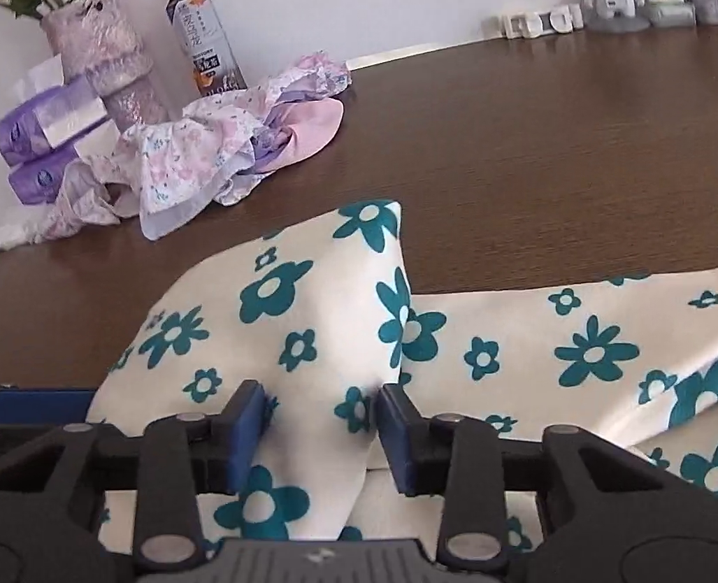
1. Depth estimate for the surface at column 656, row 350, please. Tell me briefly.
Maybe 14.8 cm.
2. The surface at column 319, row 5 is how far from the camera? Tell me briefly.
Roughly 61.5 cm.
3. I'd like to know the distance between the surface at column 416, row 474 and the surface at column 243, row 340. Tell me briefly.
About 9.4 cm apart.
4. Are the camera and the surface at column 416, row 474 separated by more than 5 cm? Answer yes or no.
yes
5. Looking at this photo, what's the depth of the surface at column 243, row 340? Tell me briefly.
Maybe 17.2 cm.
